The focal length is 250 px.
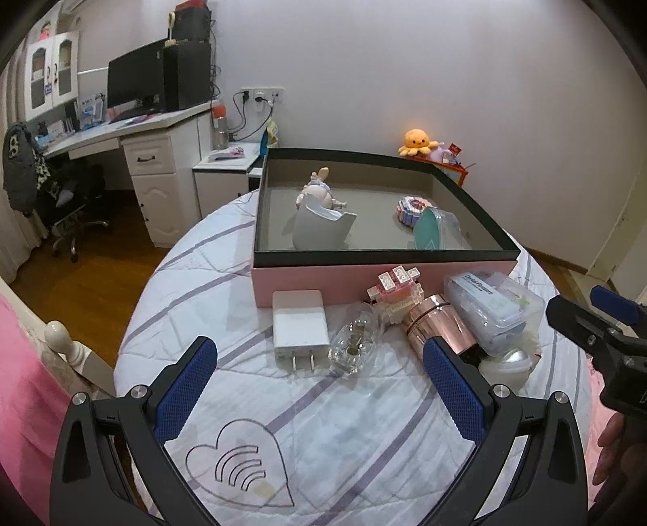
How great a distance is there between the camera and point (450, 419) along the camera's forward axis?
142 mm

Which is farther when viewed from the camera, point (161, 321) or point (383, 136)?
point (383, 136)

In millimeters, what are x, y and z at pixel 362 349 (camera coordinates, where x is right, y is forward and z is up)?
(32, 170, -60)

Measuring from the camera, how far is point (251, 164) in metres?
1.11

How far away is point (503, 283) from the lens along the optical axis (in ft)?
0.57

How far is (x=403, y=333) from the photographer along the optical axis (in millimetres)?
198

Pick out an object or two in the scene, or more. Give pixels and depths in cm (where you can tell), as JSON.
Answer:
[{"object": "white charger", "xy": [299, 325], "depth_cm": 17.4}, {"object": "clear plastic case", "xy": [491, 307]}, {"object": "rose-gold cylinder", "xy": [438, 328], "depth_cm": 16.5}, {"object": "pink-and-white block toy", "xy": [394, 289], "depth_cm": 17.5}, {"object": "quilted bed", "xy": [323, 424], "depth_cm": 13.8}, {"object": "white cup", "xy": [321, 226], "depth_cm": 21.9}]

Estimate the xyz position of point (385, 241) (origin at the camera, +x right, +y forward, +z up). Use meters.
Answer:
(0.080, 0.284, 0.029)

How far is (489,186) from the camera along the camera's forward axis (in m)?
1.33

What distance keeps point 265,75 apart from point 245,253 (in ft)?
4.33

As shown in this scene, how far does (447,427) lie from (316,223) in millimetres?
202

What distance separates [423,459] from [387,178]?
0.38 meters

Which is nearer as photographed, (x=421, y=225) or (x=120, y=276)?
(x=421, y=225)

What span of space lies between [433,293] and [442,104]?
1375mm

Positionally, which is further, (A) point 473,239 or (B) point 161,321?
(A) point 473,239

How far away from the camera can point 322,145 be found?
1.32 meters

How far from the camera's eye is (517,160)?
115.6 centimetres

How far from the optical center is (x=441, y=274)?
0.679 feet
